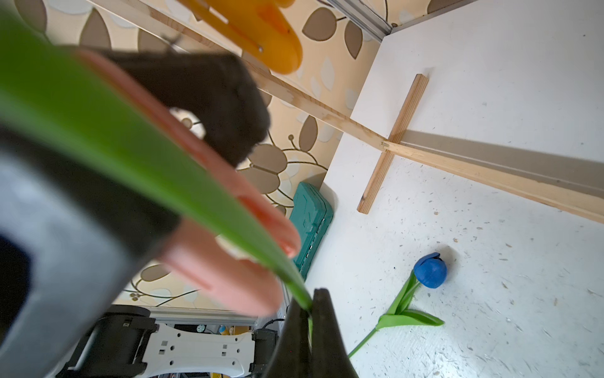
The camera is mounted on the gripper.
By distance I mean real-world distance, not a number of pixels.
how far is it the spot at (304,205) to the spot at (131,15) Straight line: 47.7 cm.
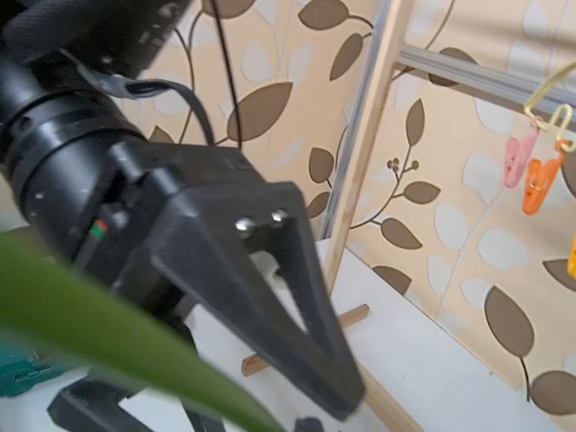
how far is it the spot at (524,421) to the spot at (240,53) Straight line: 70.3 cm.
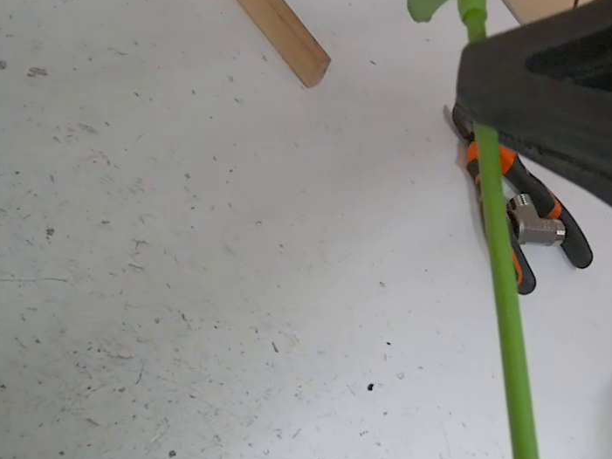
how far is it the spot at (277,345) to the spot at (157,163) Straight line: 11.3 cm.
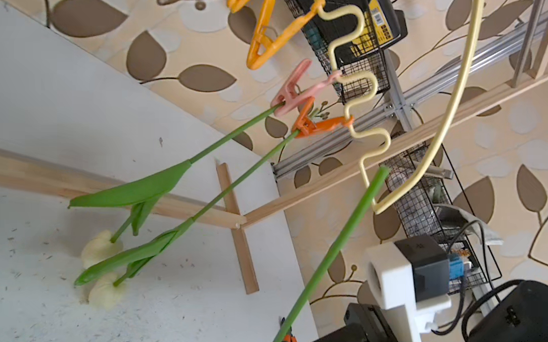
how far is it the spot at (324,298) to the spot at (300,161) Straight line: 40.4 cm.
